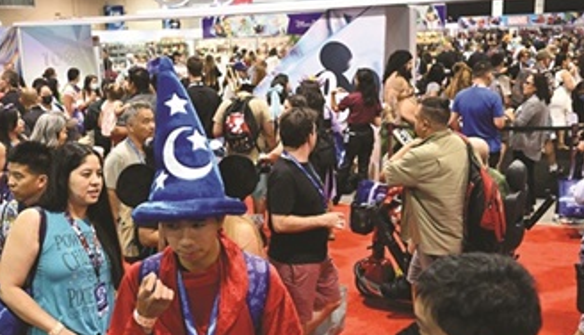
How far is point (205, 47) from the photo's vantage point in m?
15.9

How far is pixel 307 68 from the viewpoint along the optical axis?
8807mm

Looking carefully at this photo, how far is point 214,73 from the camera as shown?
33.1 feet

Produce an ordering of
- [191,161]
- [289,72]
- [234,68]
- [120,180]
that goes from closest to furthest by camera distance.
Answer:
[191,161] < [120,180] < [289,72] < [234,68]

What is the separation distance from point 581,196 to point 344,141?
4.43m

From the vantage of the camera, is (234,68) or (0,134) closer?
(0,134)

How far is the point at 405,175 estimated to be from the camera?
3.95 metres

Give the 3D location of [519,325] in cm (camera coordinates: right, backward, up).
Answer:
(48, -143, -34)

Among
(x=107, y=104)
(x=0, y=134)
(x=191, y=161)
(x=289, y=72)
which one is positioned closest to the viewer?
(x=191, y=161)

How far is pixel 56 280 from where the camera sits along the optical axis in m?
2.41

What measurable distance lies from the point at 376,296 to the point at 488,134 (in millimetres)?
2146

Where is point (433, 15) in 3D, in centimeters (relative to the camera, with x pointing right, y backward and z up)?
(356, -1704, 385)

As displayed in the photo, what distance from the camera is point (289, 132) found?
11.5 feet

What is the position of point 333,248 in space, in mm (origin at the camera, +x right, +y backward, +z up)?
(407, -6521, -803)

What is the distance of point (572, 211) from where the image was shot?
19.3 feet

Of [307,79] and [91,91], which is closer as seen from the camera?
[307,79]

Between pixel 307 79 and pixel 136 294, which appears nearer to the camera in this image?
pixel 136 294

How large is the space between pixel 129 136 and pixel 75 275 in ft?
5.96

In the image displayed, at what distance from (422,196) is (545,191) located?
16.2 ft

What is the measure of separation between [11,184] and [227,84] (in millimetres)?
8056

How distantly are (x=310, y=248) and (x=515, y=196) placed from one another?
5.10 ft

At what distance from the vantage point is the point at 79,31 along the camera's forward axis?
1193 cm

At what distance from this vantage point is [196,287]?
190 centimetres
